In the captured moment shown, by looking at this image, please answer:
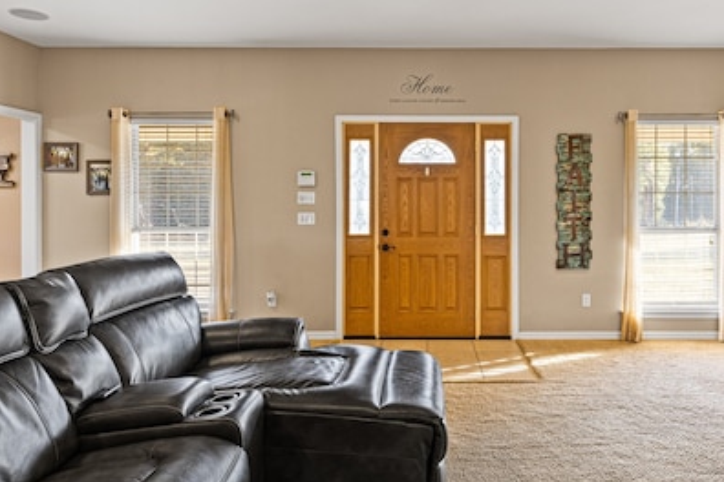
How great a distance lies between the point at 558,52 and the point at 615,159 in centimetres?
115

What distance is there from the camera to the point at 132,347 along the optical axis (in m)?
2.69

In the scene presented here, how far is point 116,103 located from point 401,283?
3.16 meters

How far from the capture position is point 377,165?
5.50 metres

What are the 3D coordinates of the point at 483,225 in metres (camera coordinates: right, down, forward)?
(1.17, -0.15, 5.43)

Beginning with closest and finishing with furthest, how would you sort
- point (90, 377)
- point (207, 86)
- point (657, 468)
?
point (90, 377) < point (657, 468) < point (207, 86)

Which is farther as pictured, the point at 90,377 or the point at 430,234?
the point at 430,234

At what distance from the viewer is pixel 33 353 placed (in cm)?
221

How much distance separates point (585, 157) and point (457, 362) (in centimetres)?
224

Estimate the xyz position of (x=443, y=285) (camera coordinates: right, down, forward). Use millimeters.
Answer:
(794, 420, 5538)

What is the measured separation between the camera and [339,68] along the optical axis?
17.8 ft

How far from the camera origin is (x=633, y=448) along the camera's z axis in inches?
118

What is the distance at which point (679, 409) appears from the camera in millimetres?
3499

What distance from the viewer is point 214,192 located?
18.1 ft

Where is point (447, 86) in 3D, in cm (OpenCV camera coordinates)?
(81, -145, 533)

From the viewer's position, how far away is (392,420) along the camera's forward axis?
2388 mm

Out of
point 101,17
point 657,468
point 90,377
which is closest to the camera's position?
point 90,377

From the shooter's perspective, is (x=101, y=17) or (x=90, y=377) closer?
(x=90, y=377)

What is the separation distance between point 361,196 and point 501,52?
6.23 ft

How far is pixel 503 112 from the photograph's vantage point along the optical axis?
5287 mm

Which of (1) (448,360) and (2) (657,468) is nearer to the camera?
(2) (657,468)

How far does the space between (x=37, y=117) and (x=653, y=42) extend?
18.6 feet

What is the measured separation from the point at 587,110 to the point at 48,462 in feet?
15.9
